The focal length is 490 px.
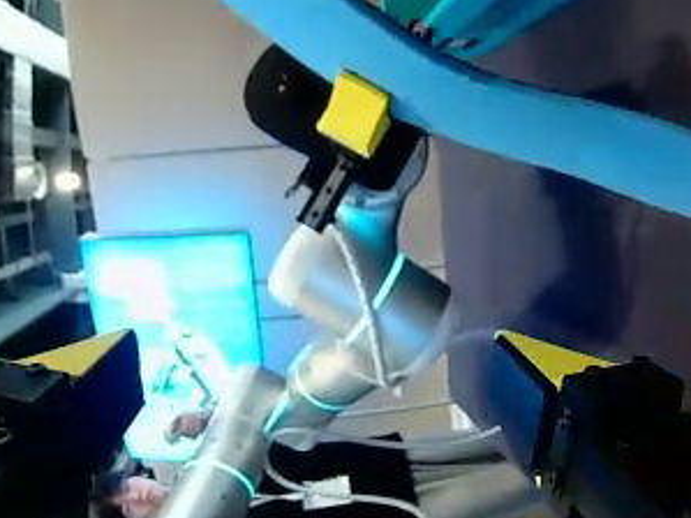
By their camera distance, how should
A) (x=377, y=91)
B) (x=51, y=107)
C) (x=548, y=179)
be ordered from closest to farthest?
(x=377, y=91) → (x=548, y=179) → (x=51, y=107)

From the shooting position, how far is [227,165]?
191.8 centimetres

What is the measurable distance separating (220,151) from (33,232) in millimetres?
5670

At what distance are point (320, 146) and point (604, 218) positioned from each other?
33.9cm

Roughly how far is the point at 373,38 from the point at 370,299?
11.25 inches

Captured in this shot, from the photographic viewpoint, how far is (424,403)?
2.111m

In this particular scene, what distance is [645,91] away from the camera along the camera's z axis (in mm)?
360

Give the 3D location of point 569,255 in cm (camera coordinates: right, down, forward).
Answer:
(26.6, 0.5, 53.9)

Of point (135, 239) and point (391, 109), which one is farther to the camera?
point (135, 239)

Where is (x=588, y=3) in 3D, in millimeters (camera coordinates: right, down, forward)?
(257, -248, 405)

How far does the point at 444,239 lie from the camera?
97.1 cm

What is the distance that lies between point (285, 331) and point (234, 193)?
2.127ft

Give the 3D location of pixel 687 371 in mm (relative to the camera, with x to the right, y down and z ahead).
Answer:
(302, 116, 350)

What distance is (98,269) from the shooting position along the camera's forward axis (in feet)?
5.300

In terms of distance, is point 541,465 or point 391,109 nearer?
point 541,465

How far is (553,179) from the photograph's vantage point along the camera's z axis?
1.805 ft

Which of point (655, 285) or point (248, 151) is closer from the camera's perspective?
point (655, 285)

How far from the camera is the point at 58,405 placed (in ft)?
0.252

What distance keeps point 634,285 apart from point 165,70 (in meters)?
1.712

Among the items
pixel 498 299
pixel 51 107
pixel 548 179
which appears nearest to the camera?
pixel 548 179

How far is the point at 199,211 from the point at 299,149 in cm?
177.9

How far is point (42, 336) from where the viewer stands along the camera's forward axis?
18.701 feet

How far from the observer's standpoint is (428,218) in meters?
2.132
